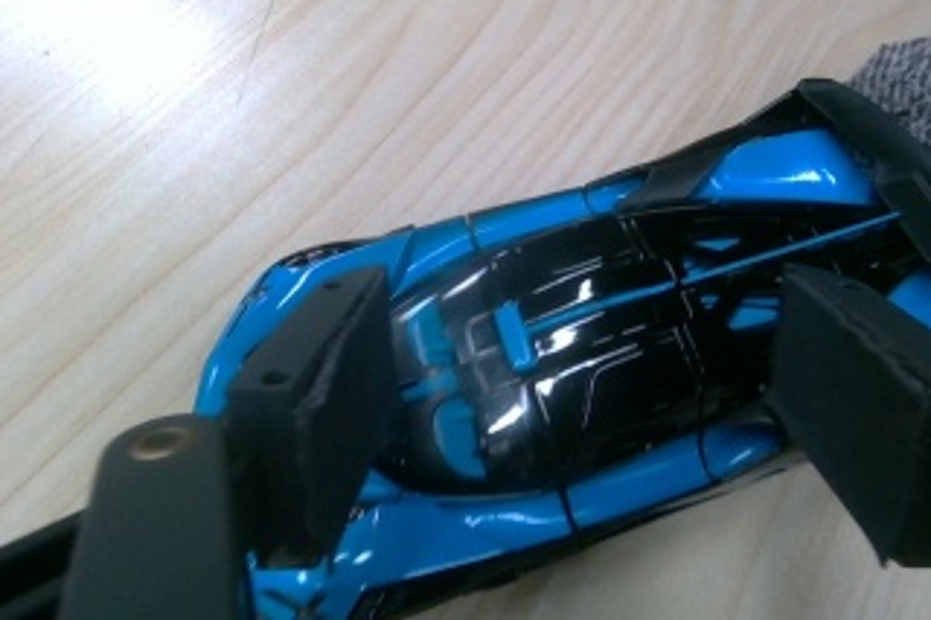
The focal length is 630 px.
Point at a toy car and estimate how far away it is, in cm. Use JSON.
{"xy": [586, 307], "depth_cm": 10.7}
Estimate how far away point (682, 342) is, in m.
0.105
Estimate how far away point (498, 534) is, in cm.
10.0
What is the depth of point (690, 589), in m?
0.117
